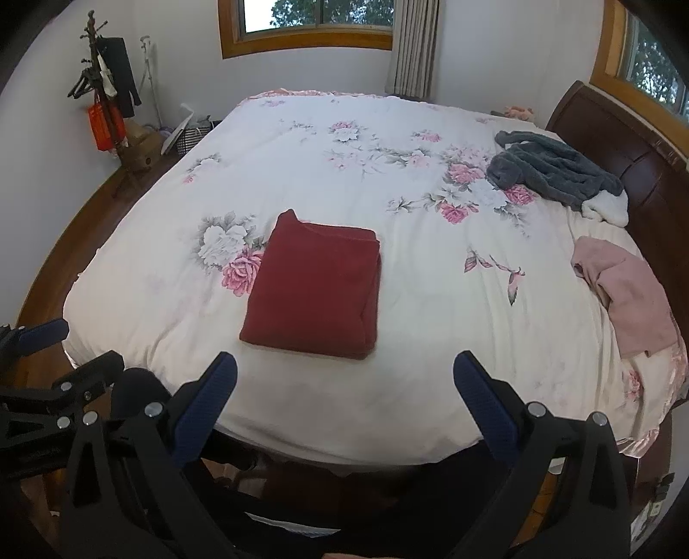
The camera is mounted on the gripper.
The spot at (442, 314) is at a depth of 491 millimeters.
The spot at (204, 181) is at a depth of 764 millimeters.
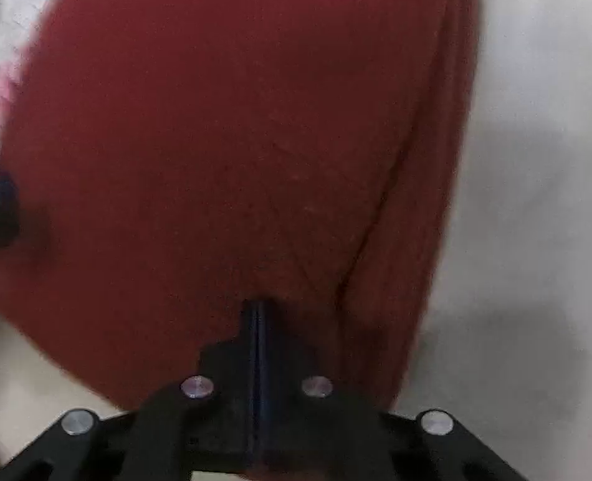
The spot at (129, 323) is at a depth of 132 millimeters.
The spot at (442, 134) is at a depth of 111 millimeters.
